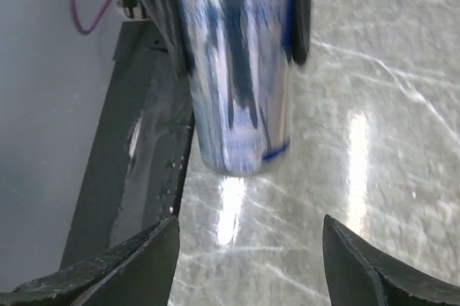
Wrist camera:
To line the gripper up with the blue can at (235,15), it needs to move 0.005 meters left.
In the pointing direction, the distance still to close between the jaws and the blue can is 0.057 meters.
